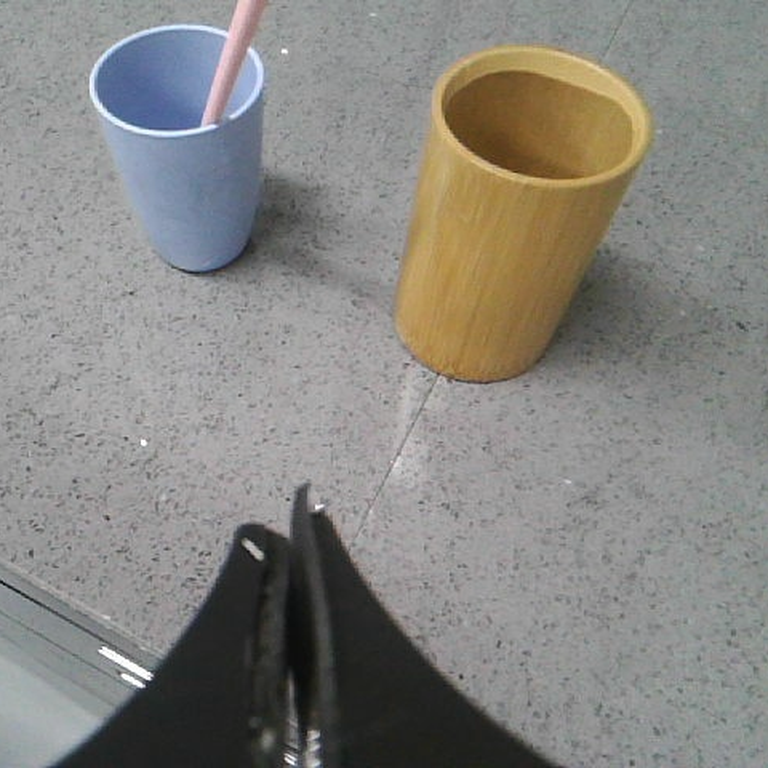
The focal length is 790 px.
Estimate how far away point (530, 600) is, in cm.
32.9
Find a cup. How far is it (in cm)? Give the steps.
Pixel: (192, 176)
Edge pixels: (109, 148), (260, 148)
Size in pixels = 260 - 109 = 151 px
Real size ~ 6.9 cm
Distance from the camera = focal length * real size / size in pixels = 790 * 6.9 / 151 = 36.1 cm
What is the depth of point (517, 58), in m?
0.32
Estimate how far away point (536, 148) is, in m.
0.35
